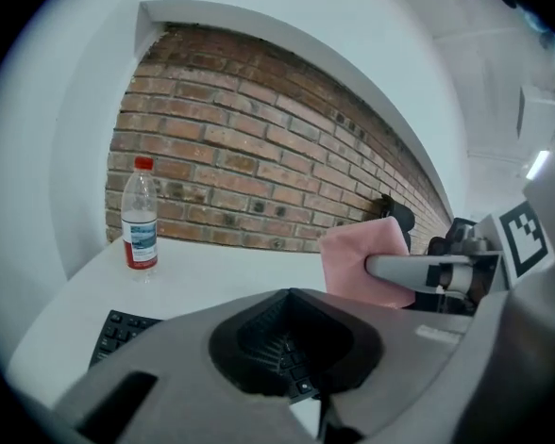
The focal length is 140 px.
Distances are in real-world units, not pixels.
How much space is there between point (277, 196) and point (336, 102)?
443 millimetres

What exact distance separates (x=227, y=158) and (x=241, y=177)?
68 millimetres

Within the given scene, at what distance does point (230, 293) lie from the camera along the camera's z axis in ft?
0.894

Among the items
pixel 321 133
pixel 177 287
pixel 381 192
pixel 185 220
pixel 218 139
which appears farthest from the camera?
pixel 381 192

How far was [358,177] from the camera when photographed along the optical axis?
1.837 ft

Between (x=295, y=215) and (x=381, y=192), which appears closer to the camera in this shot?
(x=295, y=215)

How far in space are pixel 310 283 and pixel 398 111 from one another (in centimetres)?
71.8

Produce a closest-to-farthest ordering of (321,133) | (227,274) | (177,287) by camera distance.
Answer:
(177,287) → (227,274) → (321,133)

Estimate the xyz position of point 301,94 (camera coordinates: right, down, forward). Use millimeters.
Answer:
(77, -436, 387)

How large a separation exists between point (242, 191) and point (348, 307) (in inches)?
16.37

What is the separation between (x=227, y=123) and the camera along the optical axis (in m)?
0.358

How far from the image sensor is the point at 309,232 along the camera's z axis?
1.814 ft

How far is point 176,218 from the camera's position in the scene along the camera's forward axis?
385mm

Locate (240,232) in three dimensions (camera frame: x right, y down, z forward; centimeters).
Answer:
(-12.3, 3.4, 46.4)

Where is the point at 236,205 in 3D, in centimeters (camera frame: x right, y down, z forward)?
(-12.8, -5.3, 43.6)

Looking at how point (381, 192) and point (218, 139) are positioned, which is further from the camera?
point (381, 192)

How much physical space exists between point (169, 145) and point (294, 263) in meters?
0.526

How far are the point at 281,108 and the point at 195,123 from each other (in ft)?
0.869

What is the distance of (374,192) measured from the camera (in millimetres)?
620

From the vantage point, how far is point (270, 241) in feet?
1.675

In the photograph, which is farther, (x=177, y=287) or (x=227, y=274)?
(x=227, y=274)

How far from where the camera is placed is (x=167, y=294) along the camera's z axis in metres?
0.214

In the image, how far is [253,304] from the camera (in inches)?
3.21
